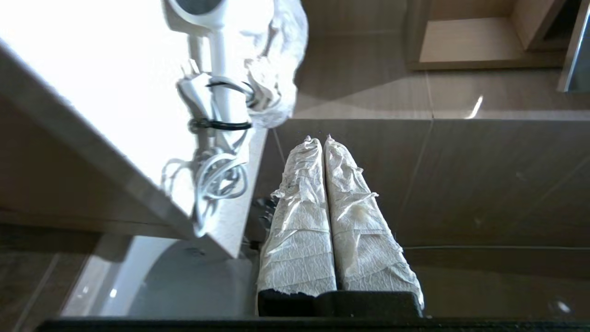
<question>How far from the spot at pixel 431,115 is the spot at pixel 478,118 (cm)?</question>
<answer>7.5 cm</answer>
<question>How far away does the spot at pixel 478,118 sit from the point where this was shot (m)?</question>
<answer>0.498 m</answer>
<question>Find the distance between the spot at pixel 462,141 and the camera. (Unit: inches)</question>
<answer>21.2 in</answer>
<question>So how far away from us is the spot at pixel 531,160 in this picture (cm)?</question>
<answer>54.2 cm</answer>
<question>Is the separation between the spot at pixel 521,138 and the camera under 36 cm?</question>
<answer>nope</answer>
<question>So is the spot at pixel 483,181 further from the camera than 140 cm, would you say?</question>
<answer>nope</answer>
